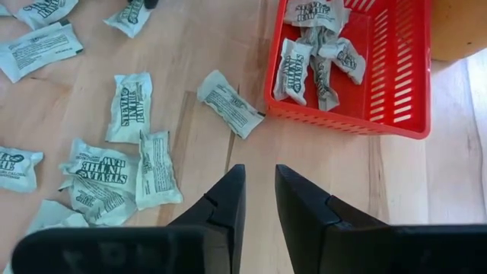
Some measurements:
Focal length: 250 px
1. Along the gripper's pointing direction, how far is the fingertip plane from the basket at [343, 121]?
about 5.6 centimeters
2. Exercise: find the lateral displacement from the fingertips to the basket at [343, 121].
5.5 centimeters right
